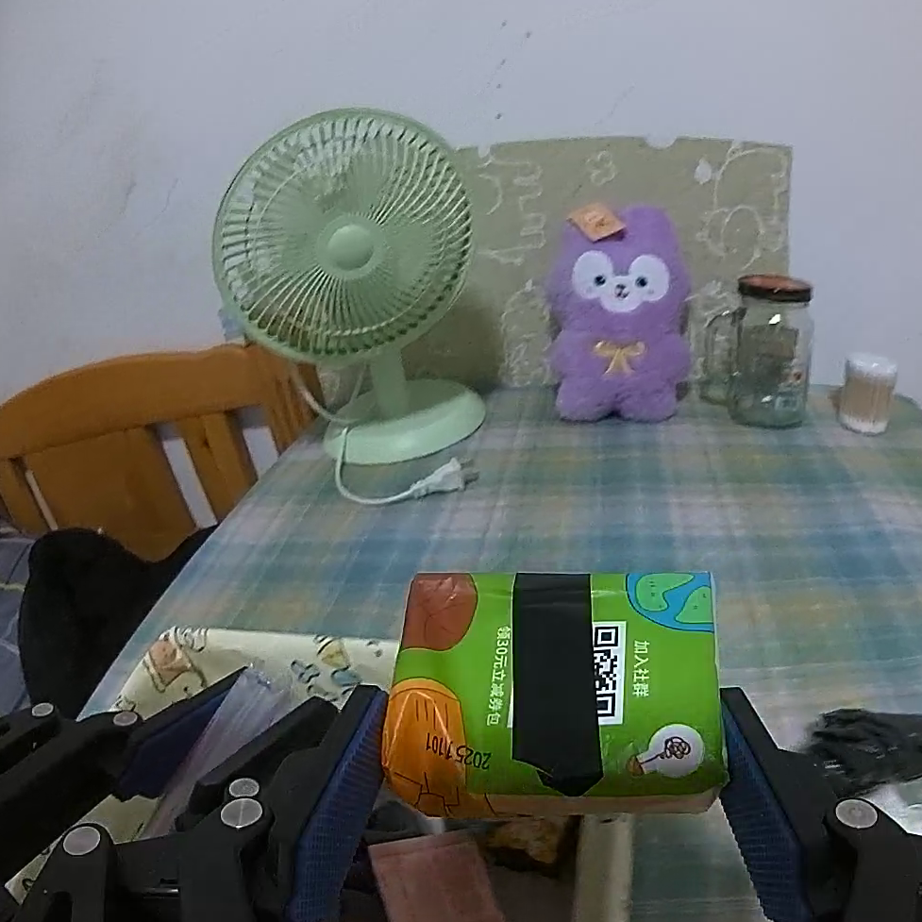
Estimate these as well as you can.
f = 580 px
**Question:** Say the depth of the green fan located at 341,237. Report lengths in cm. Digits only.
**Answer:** 36.9

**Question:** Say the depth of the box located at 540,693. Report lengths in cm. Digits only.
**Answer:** 11.6

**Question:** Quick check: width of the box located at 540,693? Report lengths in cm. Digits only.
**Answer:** 6.7

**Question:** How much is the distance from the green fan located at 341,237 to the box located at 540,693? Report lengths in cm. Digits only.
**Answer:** 39.5

